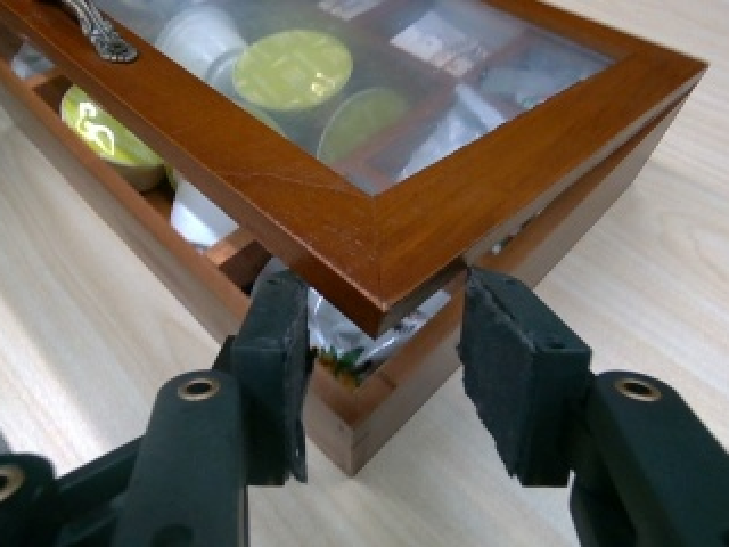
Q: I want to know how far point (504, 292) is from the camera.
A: Somewhere near 0.087 m.
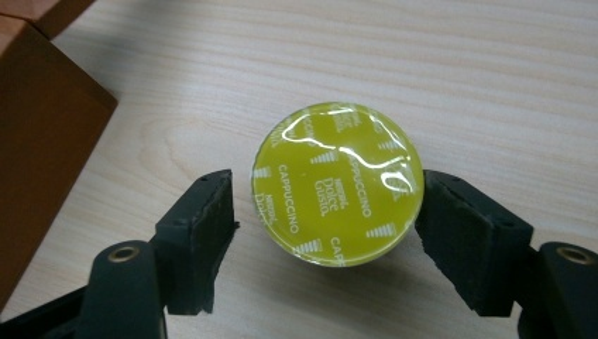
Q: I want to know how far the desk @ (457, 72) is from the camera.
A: Somewhere near 0.143 m.
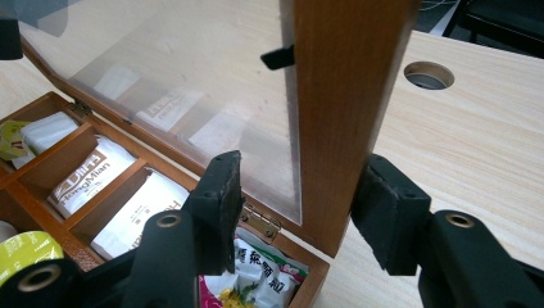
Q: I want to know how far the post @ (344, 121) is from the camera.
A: Somewhere near 0.059 m.
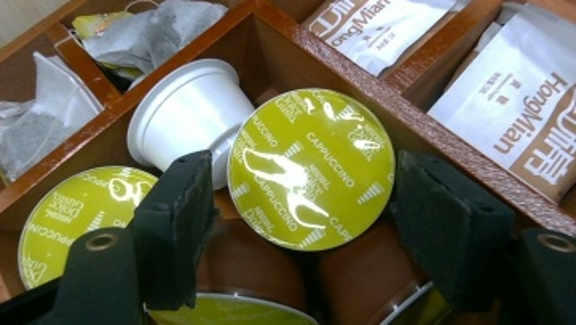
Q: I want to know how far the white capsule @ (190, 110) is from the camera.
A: Somewhere near 0.117 m.
